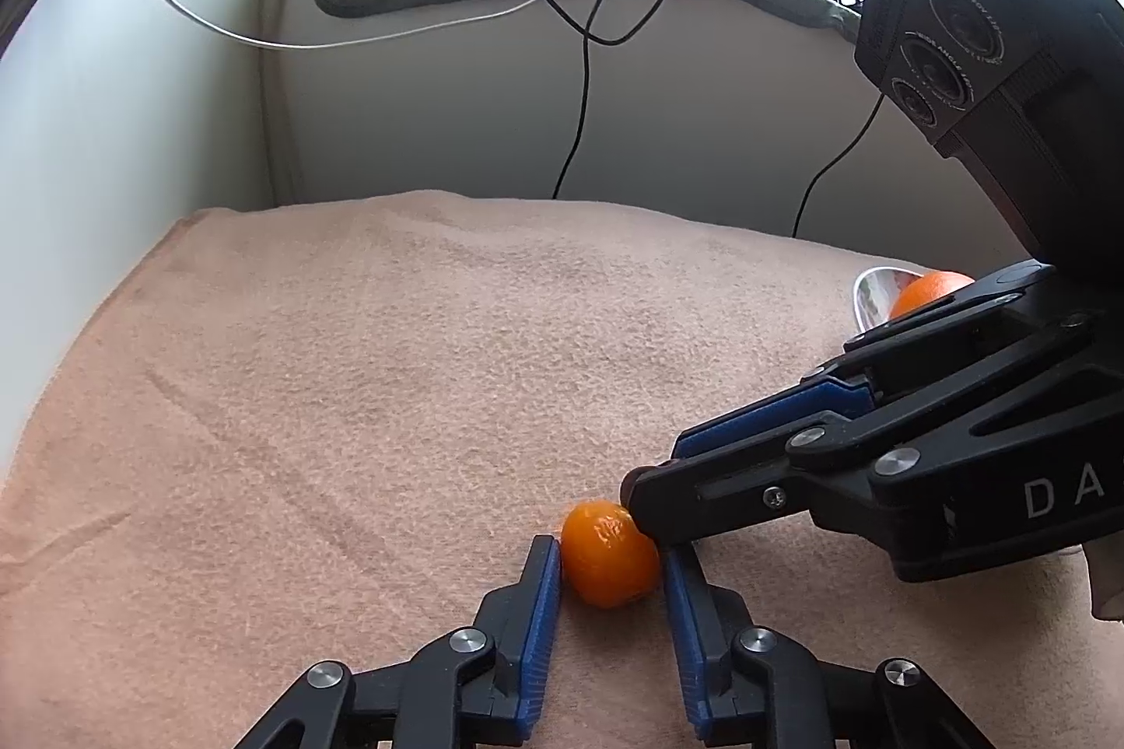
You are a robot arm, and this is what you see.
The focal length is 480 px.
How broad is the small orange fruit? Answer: The real-world width of the small orange fruit is close to 0.9 inches.
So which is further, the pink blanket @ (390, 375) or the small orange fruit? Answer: Seen from the camera, of the pink blanket and the small orange fruit the further one is the pink blanket.
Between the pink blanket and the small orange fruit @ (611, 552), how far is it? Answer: Measured in 3D, the distance from the small orange fruit to the pink blanket is 3.8 inches.
